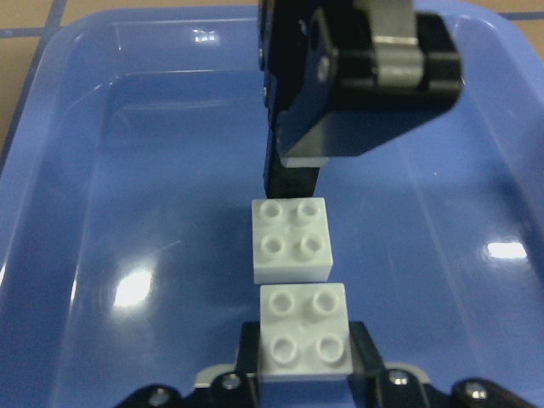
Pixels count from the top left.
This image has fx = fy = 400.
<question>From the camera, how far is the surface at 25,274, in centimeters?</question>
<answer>15.1 cm.</answer>
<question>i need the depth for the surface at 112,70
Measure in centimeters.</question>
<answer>23.6 cm.</answer>
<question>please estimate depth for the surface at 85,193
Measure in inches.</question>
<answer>7.6 in.</answer>
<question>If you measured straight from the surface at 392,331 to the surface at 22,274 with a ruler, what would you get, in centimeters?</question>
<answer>14.7 cm.</answer>
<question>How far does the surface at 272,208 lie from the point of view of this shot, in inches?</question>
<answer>6.5 in.</answer>
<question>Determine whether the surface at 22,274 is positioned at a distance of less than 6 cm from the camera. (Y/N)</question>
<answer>N.</answer>
